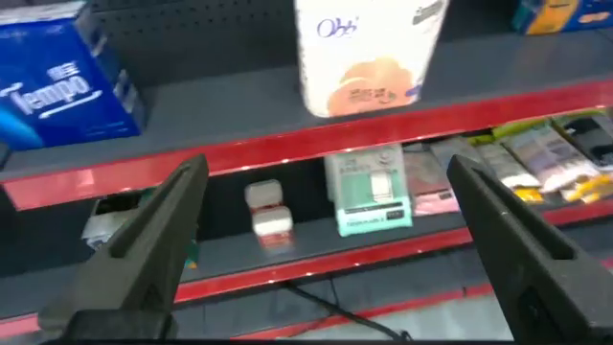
**Question:** how far away is the surface at [447, 87] from the surface at [597, 54]
(in cm) Digits only.
**Answer:** 23.5

**Question:** how far away is the surface at [32, 88] from the surface at [390, 37]
(in cm) Digits only.
**Answer:** 37.7

**Question:** how far away is the surface at [192, 32] from the surface at [560, 197]
(in cm) Digits only.
**Answer:** 90.6

**Question:** Depth of the surface at [192, 32] from the viewer, in cm? Digits only.
**Answer:** 53.9

